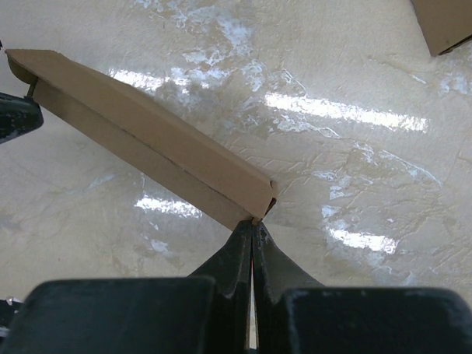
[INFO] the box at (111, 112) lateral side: left
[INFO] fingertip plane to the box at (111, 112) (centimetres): 4.0
